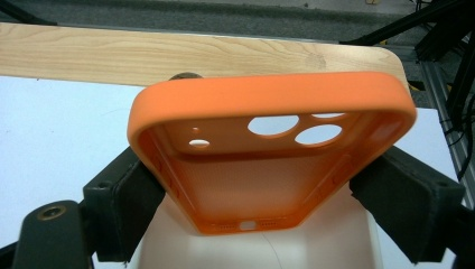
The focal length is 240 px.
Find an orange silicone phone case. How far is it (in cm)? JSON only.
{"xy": [247, 178], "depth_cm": 9.6}
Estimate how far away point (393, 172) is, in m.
0.072
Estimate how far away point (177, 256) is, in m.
0.179
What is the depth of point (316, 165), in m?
0.089
